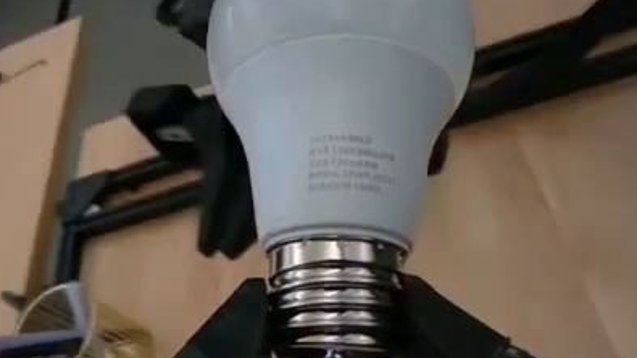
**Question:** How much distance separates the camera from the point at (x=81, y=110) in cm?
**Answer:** 76.4

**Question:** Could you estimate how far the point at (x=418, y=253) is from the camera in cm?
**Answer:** 45.3

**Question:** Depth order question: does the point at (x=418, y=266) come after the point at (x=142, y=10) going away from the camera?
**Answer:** No.

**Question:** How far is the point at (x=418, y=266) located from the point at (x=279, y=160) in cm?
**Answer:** 36.6

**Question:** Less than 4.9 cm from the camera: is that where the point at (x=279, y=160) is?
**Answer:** No.

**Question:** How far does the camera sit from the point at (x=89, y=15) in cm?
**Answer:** 249.4

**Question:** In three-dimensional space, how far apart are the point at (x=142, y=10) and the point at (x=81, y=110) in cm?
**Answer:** 176.5

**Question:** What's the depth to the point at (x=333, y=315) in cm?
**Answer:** 9.0

